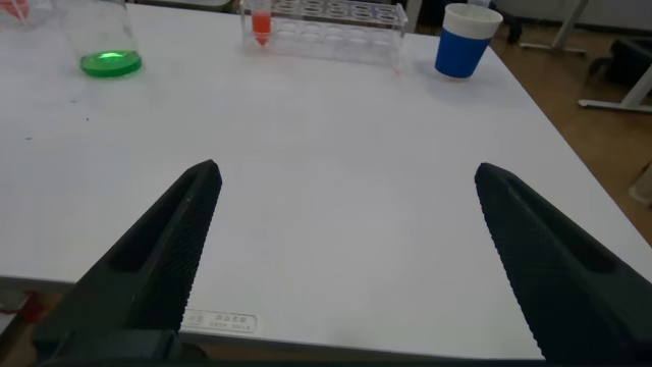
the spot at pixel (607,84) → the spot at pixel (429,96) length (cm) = 268.7
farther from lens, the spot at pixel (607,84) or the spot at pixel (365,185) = spot at pixel (607,84)
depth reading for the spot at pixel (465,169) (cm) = 35.4
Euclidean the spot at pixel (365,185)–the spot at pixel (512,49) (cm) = 296.3
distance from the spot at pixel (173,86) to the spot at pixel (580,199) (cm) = 48.8
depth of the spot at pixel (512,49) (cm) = 263.9
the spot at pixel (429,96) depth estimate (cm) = 46.1
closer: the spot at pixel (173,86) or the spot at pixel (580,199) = spot at pixel (580,199)
